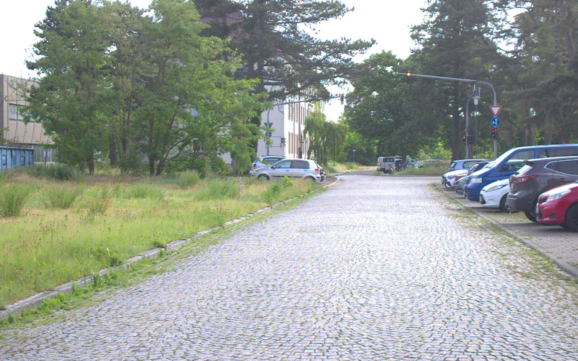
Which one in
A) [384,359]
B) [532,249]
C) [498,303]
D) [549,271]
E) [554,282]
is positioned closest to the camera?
[384,359]

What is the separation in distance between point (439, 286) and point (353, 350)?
4.18 meters

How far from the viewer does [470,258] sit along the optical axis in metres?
16.0

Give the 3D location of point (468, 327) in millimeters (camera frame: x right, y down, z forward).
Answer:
(1558, 1268, 9375)

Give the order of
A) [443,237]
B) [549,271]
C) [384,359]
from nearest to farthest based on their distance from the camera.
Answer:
[384,359] → [549,271] → [443,237]

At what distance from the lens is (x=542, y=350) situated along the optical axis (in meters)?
8.35

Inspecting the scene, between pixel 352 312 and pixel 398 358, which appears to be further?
pixel 352 312

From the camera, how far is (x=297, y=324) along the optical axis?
955cm

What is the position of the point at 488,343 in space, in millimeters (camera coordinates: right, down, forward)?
(1568, 1275, 8490)

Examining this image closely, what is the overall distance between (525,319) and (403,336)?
5.44 ft

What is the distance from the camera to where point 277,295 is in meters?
11.7

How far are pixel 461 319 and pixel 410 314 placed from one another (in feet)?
1.60

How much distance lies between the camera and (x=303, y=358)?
26.7ft

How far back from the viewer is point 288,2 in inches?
3119

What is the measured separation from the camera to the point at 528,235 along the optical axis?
21.3m

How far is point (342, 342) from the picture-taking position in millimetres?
8620

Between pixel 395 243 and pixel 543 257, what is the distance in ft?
8.56

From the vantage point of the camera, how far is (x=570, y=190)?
22.2 m

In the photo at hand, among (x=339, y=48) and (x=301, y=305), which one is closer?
(x=301, y=305)

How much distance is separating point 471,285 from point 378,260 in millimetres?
3016

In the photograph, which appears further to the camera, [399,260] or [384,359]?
[399,260]

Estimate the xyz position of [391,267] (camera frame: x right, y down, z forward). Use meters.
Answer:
(1.36, 1.14, 14.26)

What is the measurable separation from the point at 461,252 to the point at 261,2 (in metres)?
62.5
